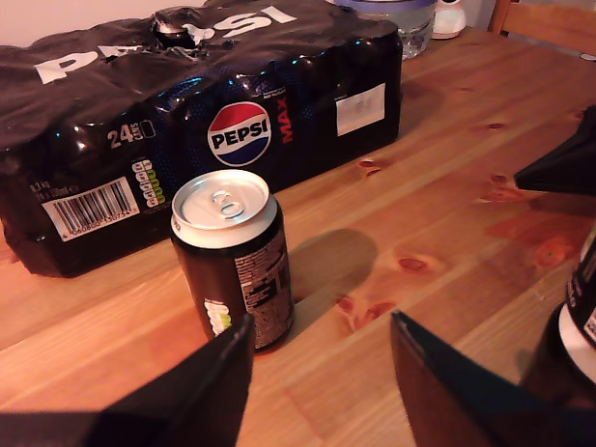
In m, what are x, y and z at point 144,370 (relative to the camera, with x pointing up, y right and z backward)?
(-0.099, -0.103, -0.295)

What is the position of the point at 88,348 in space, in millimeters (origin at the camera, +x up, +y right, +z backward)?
(-88, -148, -312)

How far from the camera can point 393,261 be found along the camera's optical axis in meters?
0.35

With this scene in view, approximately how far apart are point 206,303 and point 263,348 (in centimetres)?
5.5

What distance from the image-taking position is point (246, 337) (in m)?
0.12

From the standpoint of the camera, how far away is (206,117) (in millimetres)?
358

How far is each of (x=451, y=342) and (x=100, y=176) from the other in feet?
0.92

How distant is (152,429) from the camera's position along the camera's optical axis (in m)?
0.07

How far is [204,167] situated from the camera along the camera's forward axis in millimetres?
377

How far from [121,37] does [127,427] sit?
480mm

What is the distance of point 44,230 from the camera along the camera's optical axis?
33.2 cm

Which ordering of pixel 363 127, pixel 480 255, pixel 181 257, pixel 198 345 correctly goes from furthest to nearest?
pixel 363 127, pixel 480 255, pixel 198 345, pixel 181 257

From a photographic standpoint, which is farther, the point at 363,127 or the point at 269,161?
the point at 363,127

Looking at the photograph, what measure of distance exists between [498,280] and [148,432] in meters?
0.32

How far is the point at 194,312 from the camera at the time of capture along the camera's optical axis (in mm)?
329

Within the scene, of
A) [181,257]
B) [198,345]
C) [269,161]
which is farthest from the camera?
[269,161]

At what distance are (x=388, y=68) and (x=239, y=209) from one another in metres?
0.27

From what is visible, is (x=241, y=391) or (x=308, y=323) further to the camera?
(x=308, y=323)

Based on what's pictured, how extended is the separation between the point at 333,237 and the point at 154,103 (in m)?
0.18

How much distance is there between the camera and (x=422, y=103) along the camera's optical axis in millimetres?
556

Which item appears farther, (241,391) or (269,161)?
(269,161)

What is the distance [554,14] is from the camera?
28.37 inches

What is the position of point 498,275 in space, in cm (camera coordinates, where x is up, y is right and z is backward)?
(-4.0, 15.5, -33.4)
